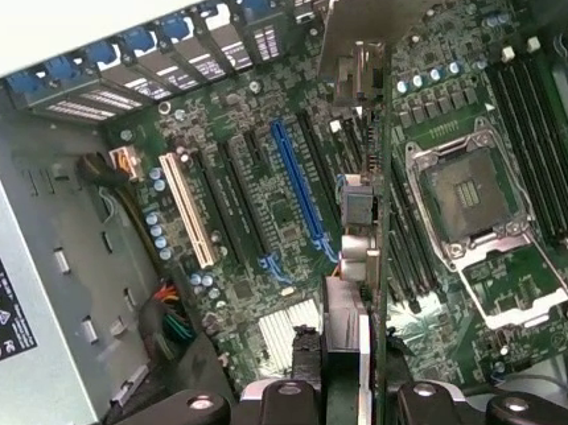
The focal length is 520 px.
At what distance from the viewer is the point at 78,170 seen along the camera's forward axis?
0.331 metres

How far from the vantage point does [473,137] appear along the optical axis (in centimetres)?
37.3

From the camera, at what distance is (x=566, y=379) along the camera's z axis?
1.333 feet

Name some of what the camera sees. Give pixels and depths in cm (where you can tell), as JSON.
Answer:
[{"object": "gpu", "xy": [353, 251]}, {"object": "CPU socket", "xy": [469, 190], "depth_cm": 37.9}]

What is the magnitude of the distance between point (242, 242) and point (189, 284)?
49 millimetres

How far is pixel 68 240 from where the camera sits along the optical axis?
28.8 centimetres

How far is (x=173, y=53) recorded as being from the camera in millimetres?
281

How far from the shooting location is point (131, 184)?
0.387 m

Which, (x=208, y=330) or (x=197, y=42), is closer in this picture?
(x=197, y=42)

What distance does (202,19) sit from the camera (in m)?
0.271

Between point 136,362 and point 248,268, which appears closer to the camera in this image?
point 136,362

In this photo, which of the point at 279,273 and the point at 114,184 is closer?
the point at 114,184

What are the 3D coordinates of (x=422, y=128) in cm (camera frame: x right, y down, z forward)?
(10.2, -6.2, 37.7)

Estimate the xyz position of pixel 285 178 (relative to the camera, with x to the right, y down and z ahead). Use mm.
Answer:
(2, -25, 384)

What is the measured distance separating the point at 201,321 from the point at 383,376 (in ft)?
0.930

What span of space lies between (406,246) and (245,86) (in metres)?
0.168

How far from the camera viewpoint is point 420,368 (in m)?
0.392

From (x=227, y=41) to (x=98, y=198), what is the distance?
135 millimetres
